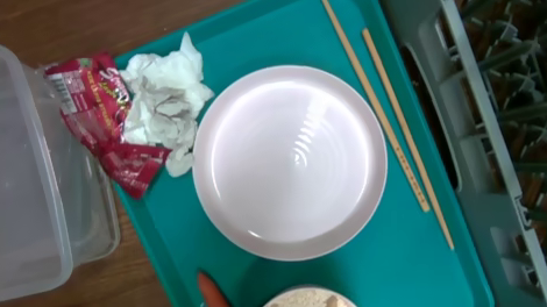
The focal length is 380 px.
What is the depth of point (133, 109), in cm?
33.5
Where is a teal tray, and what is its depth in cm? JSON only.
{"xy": [444, 280], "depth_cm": 40.1}
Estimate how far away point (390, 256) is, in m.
0.40
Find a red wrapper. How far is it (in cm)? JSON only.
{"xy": [100, 118], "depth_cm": 34.4}
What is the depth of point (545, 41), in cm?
36.5
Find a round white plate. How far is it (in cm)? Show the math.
Position in the image: (289, 162)
Edge pixels: (289, 65), (289, 261)
Span in the image = 261 - 65 = 196 px
Actual span ≈ 18.7 cm
Distance = focal length · actual span / span in the image = 380 · 18.7 / 196 = 36.3 cm
